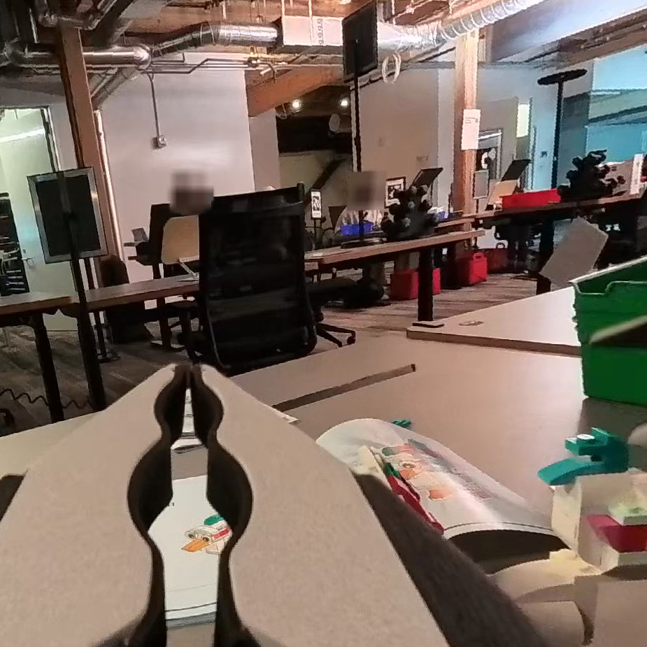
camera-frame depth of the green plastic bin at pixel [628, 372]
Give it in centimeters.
About 52.5 cm.
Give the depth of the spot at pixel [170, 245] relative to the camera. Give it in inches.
It's roughly 107.3 in from the lens.
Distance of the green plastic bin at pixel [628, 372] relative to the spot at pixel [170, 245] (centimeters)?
About 245.3 cm, straight-line.
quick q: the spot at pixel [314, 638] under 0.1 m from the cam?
Yes.
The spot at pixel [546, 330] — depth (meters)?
The spot at pixel [546, 330] sits about 0.818 m away.
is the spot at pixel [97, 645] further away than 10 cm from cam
No.
